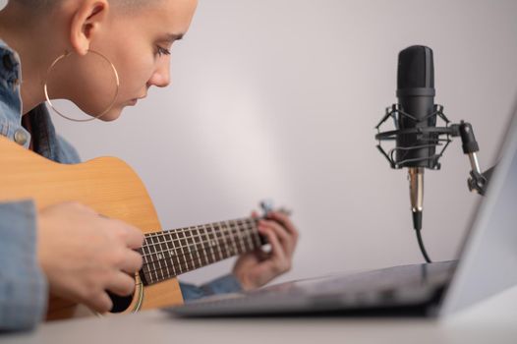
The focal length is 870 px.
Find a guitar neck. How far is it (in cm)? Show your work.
Position in the image: (196, 248)
Endpoints: (143, 262), (258, 231)
Size in pixels = sqrt((258 - 143)^2 + (262 - 231)^2) = 119 px
Real size ≈ 18.0 cm
Depth = focal length * real size / size in pixels = 870 * 18.0 / 119 = 131.6 cm
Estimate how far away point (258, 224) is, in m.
1.642
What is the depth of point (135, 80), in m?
1.353
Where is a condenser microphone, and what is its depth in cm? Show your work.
Position in the image: (416, 120)
Endpoints: (416, 45), (418, 230)
Size in pixels = sqrt((418 - 416)^2 + (230 - 45)^2) = 185 px
Real size ≈ 26.0 cm
Depth = focal length * real size / size in pixels = 870 * 26.0 / 185 = 122.3 cm
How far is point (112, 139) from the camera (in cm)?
172.5
